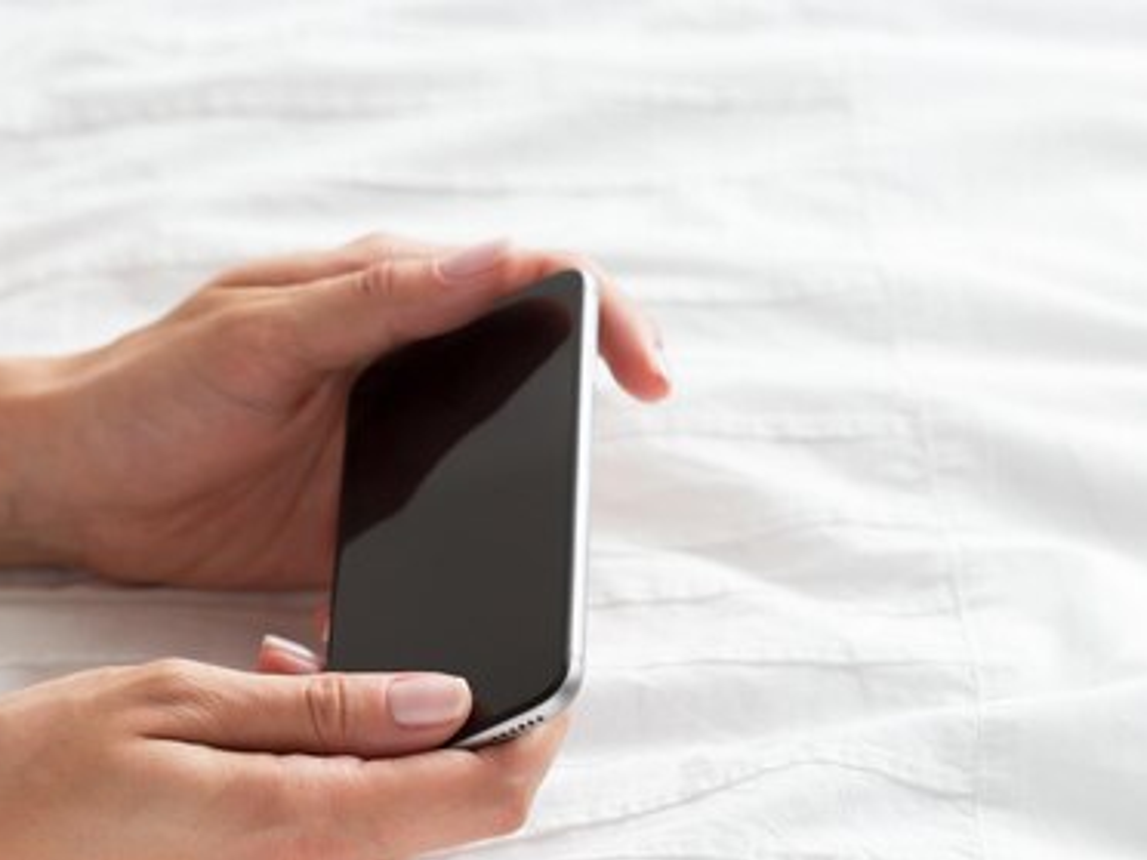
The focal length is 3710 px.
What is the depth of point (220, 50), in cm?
121.7
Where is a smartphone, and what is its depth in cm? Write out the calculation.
Pixel: (476, 507)
Edges: (451, 741), (501, 303)
Apparent size = √((501 − 451)² + (741 − 303)²) = 441 px
Actual size ≈ 12.0 cm
Distance from the camera = focal length × actual size / apparent size = 3710 × 12.0 / 441 = 101.0 cm
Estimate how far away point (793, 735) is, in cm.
100.1
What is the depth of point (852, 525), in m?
1.044
